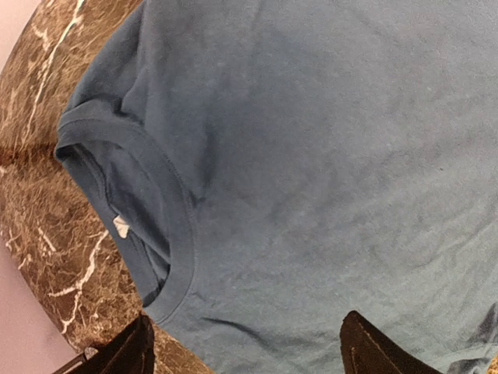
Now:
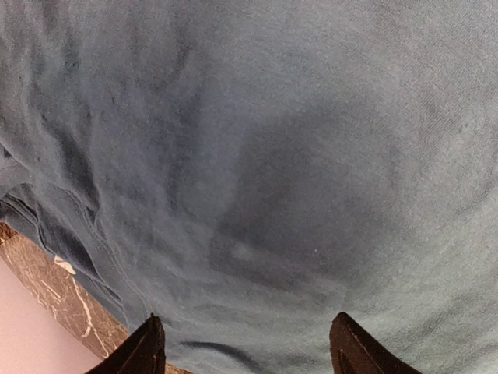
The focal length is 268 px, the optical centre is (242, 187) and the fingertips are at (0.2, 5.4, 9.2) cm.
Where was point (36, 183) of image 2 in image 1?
[136, 150]
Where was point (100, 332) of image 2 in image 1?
[87, 296]
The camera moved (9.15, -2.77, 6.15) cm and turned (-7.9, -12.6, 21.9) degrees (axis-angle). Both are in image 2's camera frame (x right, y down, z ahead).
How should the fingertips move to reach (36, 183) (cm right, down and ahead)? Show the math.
Match in image 1: (136, 150)
Lens distortion: too large to triangulate
Depth by eye: about 14.3 cm
Right of the camera: about -13.8 cm
Down from the camera: about -0.3 cm
Offset = (right, down, depth) - fingertips = (-13.8, -0.3, 14.3) - (0.2, 5.4, 9.2) = (-14.0, -5.7, 5.1) cm
Is that point where the fingertips would close? no
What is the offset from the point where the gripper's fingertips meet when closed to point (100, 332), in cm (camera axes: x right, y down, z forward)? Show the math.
Match in image 1: (87, 296)
Lens distortion: too large to triangulate
Depth by eye: about 23.8 cm
Right of the camera: about -15.7 cm
Down from the camera: about 16.0 cm
Offset = (right, down, depth) - fingertips = (-15.7, 16.0, 23.8) - (0.2, 5.4, 9.2) = (-15.9, 10.6, 14.6) cm
Is that point where the fingertips would close? no
